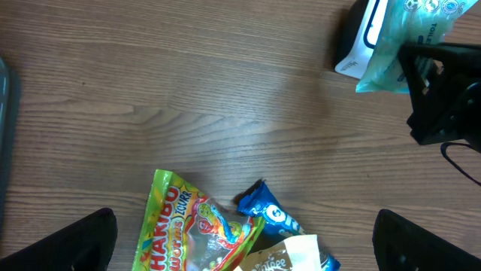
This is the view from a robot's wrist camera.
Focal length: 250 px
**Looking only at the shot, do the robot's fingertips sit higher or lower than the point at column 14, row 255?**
Higher.

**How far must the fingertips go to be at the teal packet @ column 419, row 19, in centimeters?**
26.1 centimeters.

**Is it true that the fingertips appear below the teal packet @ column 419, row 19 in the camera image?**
Yes.

